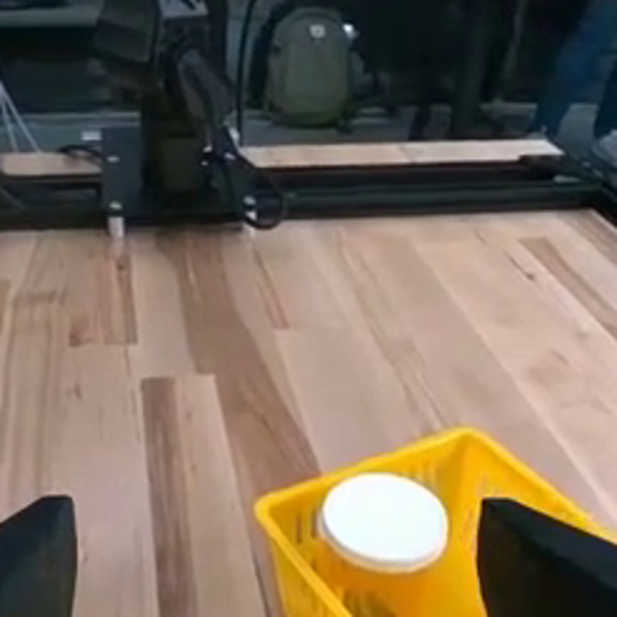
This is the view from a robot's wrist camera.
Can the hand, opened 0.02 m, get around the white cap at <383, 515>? no
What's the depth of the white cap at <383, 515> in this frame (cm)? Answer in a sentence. In this image, the depth of the white cap at <383, 515> is roughly 29.3 cm.
